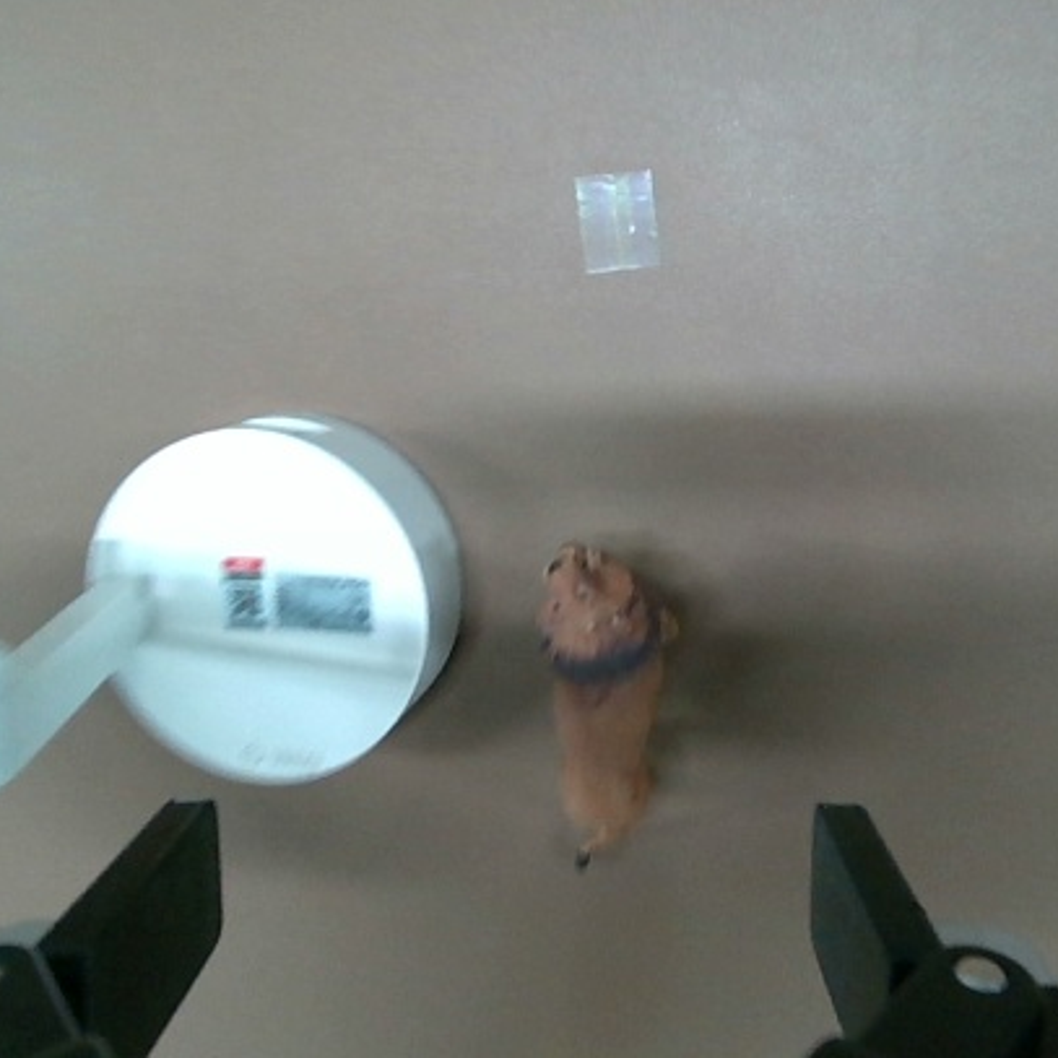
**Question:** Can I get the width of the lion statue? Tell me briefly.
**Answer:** For the lion statue, the width is 1.3 inches.

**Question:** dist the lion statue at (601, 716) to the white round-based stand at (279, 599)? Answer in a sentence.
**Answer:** A straight line from the lion statue to the white round-based stand would be 4.7 inches long.

